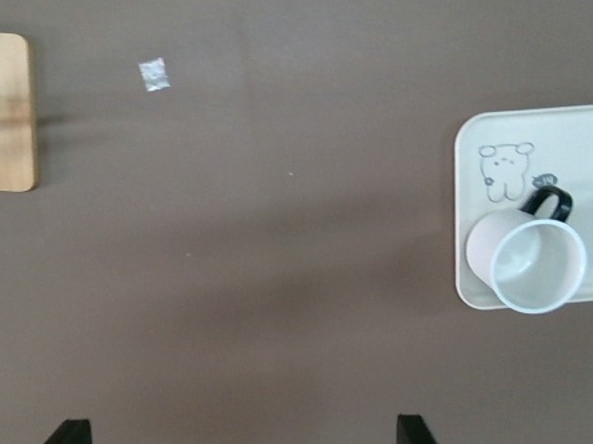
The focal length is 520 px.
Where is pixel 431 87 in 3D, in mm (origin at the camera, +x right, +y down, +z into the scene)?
(142, -142, 551)

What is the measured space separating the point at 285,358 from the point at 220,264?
0.446 ft

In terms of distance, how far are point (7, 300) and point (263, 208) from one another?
312 mm

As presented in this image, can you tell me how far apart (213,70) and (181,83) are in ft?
0.119

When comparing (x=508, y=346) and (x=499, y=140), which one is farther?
(x=508, y=346)

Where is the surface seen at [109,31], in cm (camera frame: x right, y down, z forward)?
(-19.1, -19.5, 52.4)

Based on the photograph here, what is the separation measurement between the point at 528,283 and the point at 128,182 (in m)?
0.461

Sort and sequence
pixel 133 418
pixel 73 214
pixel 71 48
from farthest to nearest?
pixel 133 418 → pixel 73 214 → pixel 71 48

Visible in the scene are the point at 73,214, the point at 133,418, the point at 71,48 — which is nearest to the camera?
the point at 71,48

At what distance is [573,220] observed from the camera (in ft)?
1.924

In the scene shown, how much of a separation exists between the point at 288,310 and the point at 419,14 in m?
0.347

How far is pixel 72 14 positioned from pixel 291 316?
1.302 ft

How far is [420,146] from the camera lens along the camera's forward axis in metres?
0.563

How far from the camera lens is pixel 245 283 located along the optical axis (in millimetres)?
584

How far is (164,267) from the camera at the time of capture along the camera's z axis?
57.6cm

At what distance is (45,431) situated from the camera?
23.94 inches

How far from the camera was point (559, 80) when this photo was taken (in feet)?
1.824

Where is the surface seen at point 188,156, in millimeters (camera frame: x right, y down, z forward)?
(-116, -70, 553)

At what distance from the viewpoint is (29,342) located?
0.586m

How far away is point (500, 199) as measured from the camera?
0.577 meters

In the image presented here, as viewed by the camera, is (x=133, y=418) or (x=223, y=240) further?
(x=133, y=418)

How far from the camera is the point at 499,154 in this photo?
0.566m

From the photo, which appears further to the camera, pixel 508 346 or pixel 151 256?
pixel 508 346
